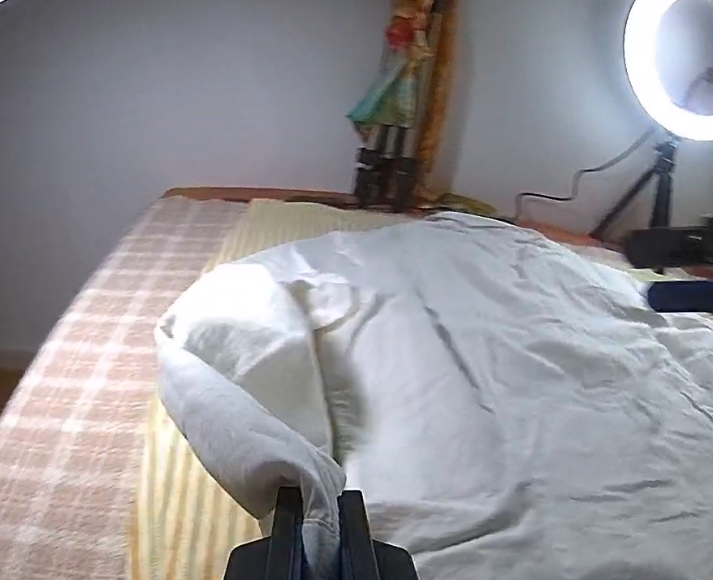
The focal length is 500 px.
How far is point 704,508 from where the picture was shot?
248 millimetres

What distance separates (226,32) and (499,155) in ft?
1.325

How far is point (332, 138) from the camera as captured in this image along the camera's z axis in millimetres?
648

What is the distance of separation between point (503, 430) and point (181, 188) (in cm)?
54.5

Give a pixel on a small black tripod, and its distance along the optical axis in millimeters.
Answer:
[663,183], 642 millimeters

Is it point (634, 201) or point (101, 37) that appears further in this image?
point (634, 201)

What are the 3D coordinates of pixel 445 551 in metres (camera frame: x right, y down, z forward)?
(0.043, 0.117, 0.201)

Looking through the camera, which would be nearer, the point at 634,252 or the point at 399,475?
the point at 634,252

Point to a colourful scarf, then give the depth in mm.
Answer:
[405, 76], 558 mm

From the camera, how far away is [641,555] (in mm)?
212

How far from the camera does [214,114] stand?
0.616 meters

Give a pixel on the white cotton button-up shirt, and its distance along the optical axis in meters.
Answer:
(548, 424), 0.302 meters

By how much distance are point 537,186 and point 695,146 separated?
315 mm

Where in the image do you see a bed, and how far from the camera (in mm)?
(45, 424), 247 mm

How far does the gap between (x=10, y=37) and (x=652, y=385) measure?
87.1cm

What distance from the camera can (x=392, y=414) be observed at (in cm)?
28.3

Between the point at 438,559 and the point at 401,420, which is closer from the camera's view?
the point at 438,559

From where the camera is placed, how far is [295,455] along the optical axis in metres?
0.120

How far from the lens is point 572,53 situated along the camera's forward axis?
598 mm

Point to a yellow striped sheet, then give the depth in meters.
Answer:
(175, 499), 0.218 meters

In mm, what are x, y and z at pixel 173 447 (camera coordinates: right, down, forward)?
(-100, 85, 248)

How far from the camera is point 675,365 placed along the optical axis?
1.319ft
